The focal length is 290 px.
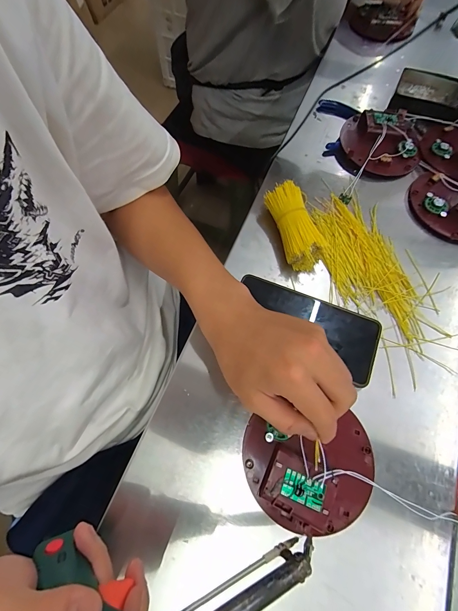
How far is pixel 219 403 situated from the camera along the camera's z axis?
737 mm

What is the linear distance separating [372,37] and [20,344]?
763mm

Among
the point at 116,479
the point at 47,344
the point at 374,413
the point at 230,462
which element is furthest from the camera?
the point at 230,462

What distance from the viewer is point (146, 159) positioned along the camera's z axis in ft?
0.91

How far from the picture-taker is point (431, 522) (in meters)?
0.26

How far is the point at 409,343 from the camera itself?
323mm

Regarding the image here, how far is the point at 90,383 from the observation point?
286mm

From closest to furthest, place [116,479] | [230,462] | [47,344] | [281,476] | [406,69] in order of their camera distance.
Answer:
1. [47,344]
2. [281,476]
3. [116,479]
4. [406,69]
5. [230,462]

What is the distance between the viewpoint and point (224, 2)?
1.572 feet

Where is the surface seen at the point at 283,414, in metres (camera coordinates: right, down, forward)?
(0.043, 0.086, 0.228)

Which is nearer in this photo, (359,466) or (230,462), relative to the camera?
(359,466)

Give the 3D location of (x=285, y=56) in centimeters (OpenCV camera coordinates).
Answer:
(10.3, -45.5, 52.0)

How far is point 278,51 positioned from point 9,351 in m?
0.63

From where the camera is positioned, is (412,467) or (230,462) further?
(230,462)

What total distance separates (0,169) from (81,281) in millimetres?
101

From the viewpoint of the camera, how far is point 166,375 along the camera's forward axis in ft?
1.33

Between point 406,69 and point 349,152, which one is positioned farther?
point 406,69

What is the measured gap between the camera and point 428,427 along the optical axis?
0.29m

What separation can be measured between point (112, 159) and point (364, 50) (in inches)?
25.28

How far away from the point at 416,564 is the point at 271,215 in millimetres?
387

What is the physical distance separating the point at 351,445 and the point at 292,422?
0.10 metres

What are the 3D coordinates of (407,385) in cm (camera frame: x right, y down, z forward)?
(18.9, 8.5, 30.6)

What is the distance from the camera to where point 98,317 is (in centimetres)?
27.8
